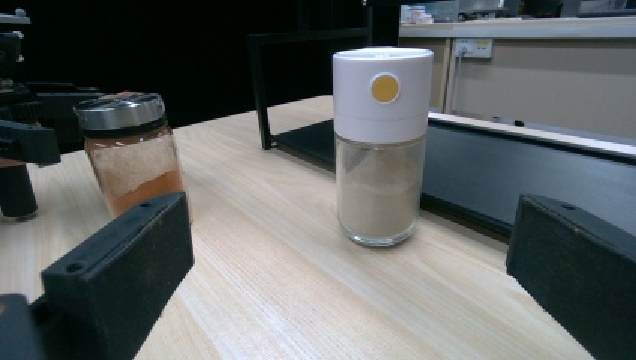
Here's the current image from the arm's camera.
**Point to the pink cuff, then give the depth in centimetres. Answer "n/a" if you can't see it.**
n/a

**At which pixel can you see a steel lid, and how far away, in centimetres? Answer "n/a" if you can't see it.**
(122,114), 21.0 centimetres

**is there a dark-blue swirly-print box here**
no

